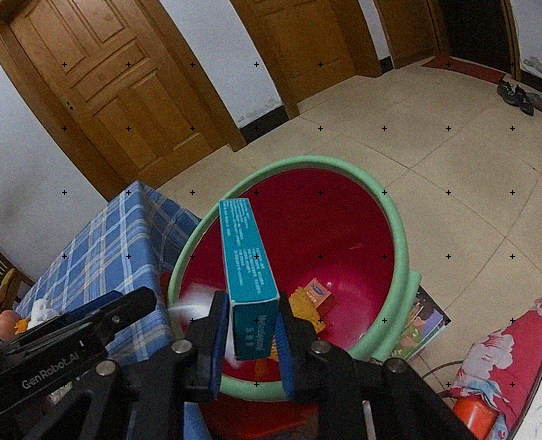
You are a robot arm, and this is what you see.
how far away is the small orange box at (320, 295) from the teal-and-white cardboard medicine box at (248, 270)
About 31.6 centimeters.
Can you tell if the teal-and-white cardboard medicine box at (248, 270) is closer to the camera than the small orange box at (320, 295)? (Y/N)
Y.
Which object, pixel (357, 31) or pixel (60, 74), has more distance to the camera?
Pixel (357, 31).
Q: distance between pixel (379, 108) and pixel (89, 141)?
About 192.9 centimeters.
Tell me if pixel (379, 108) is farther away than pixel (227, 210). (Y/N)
Y.
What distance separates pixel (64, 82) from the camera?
About 108.2 centimeters.
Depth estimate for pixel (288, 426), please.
About 22.2 centimeters.
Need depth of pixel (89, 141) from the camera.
About 136.5 centimeters.
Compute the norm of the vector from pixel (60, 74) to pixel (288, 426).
About 201.2 centimeters.
